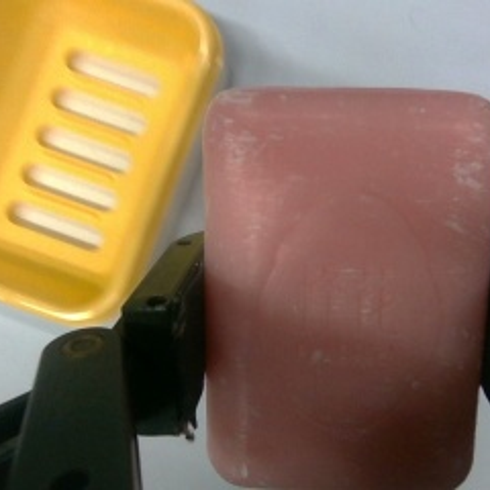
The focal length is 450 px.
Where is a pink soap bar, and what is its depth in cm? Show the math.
Position in the image: (354, 170)
Endpoints: (207, 287), (486, 287)
Size in pixels = 486 - 207 = 279 px
True size ≈ 4.4 cm
Depth = focal length * true size / size in pixels = 450 * 4.4 / 279 = 7.1 cm
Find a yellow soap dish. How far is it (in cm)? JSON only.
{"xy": [43, 178], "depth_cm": 18.6}
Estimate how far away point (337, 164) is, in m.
0.065
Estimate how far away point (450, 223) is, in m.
0.066
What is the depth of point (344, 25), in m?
0.203
